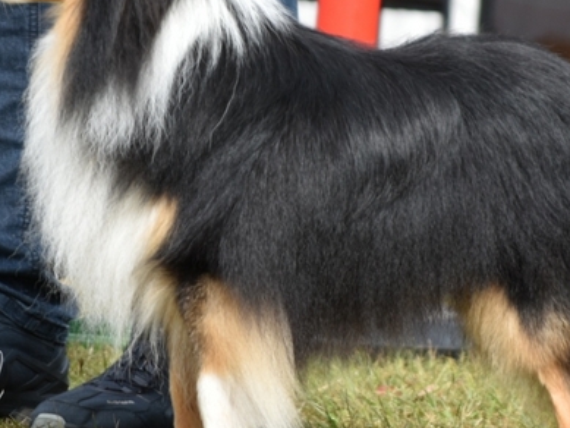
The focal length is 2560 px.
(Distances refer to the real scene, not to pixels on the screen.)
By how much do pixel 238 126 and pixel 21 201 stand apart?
953 mm

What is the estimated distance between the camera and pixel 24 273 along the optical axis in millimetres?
5373

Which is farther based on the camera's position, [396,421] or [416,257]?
[396,421]

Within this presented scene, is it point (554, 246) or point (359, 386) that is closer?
point (554, 246)

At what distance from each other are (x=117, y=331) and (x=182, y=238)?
1.27ft

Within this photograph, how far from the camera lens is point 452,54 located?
4.80 m

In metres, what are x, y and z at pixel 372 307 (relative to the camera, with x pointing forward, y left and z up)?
(4.61, -0.16, -0.17)

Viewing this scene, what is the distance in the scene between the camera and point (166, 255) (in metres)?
4.46

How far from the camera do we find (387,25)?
1164 cm

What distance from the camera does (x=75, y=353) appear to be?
21.3 ft

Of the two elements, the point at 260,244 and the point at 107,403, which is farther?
the point at 107,403

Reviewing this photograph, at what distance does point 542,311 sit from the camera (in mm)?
4643

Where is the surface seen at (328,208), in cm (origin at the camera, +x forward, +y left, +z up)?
(446, -8, 1)

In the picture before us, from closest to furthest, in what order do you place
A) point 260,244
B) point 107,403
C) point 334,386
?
point 260,244
point 107,403
point 334,386

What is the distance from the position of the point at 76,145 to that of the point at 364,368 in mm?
2060

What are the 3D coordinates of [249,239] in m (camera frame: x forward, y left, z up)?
(4.38, 0.06, -0.04)

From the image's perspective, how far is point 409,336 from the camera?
16.1 feet

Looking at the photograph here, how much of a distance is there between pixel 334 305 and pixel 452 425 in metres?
1.40

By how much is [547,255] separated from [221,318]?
1.99 feet

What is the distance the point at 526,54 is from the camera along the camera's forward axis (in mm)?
4803

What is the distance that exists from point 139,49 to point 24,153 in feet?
1.73

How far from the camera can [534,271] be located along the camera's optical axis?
460 cm

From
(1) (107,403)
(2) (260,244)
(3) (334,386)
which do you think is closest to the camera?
(2) (260,244)
